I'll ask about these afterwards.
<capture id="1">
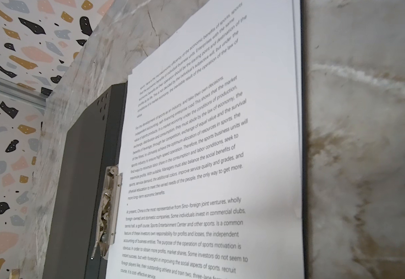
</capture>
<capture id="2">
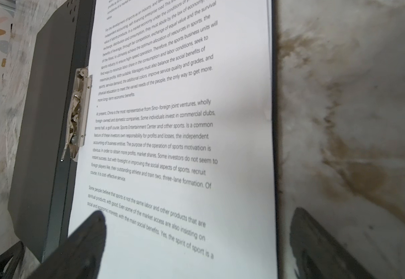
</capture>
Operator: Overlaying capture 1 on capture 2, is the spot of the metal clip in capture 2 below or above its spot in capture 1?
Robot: above
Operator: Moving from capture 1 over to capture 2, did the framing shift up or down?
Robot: down
